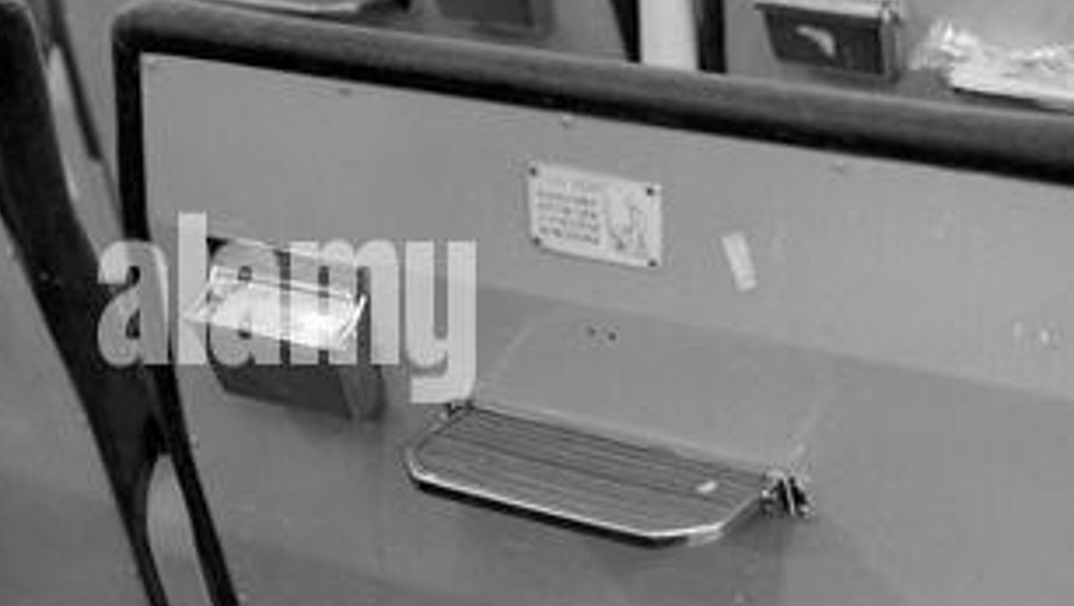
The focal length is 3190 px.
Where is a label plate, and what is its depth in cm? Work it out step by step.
Location: (596, 215)
Edge pixels: (530, 194), (662, 239)
Apparent size = sqrt((662 - 530)^2 + (239 - 194)^2) = 139 px
Real size: about 6.8 cm
Depth = focal length * real size / apparent size = 3190 * 6.8 / 139 = 156.1 cm
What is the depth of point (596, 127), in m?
1.525
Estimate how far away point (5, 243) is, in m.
1.730
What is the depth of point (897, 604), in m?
1.582
